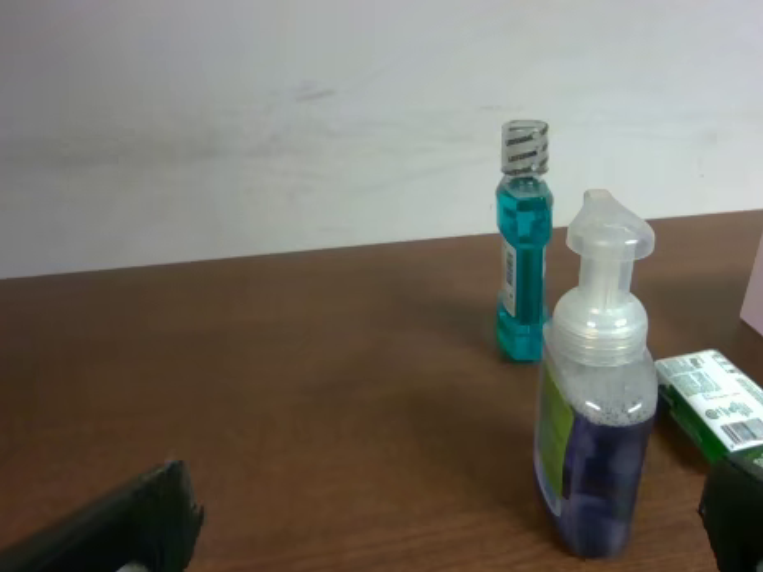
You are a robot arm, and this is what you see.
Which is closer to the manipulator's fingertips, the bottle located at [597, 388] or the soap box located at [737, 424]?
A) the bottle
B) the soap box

A

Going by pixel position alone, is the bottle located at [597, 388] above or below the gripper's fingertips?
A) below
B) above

B

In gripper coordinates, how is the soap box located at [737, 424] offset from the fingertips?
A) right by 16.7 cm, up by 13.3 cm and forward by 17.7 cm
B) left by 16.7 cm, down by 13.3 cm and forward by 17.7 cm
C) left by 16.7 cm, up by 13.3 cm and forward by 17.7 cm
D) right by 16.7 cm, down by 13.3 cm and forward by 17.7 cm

D

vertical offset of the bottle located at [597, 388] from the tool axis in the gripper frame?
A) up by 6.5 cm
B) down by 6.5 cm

B

